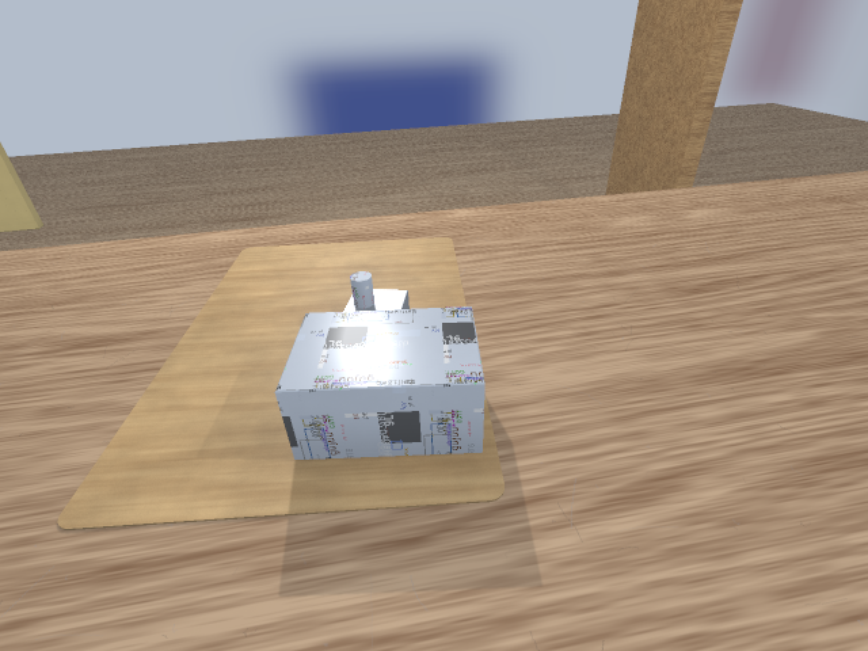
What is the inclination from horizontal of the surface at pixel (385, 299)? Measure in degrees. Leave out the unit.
0
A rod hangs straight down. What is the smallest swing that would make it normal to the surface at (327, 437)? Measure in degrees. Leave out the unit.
90
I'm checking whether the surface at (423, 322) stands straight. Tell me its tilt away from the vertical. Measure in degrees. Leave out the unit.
90
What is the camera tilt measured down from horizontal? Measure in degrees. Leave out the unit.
34
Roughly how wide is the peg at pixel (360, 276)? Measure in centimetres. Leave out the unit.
2
